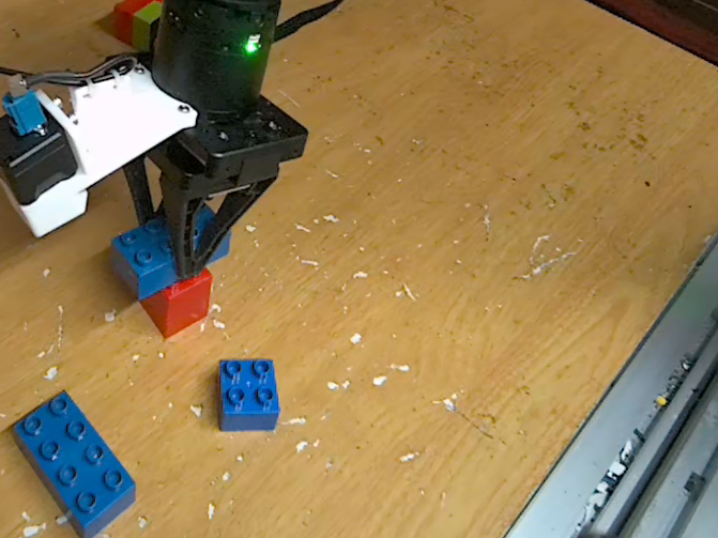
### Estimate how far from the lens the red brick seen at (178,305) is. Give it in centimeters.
~42.1 centimeters

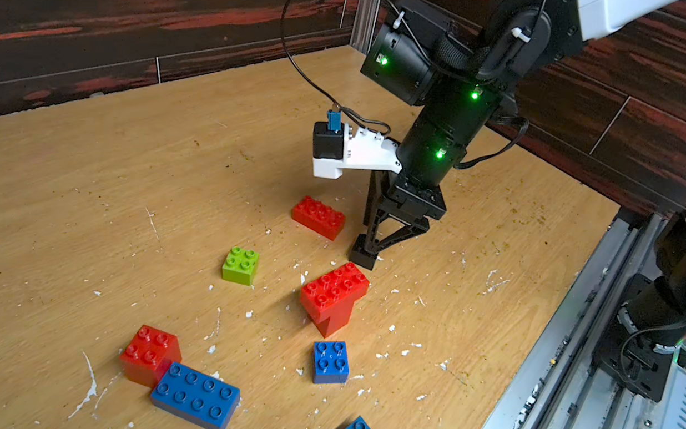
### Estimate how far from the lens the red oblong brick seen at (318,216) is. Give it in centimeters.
~47.4 centimeters

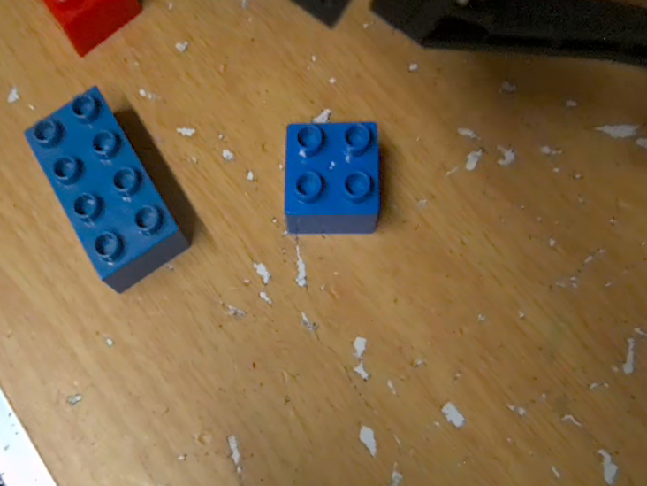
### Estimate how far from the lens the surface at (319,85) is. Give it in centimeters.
~23.7 centimeters

